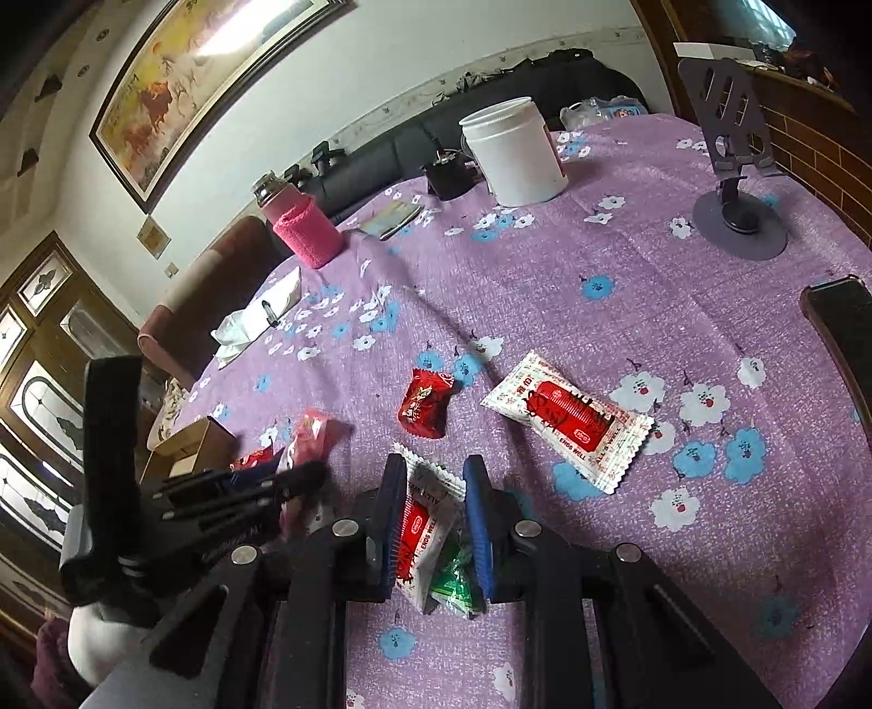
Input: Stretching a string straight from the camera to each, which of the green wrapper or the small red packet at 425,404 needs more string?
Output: The small red packet.
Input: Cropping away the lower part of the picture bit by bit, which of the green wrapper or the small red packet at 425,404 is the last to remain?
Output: The small red packet.
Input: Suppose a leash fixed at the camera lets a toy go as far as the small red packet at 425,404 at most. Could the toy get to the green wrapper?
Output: Yes.
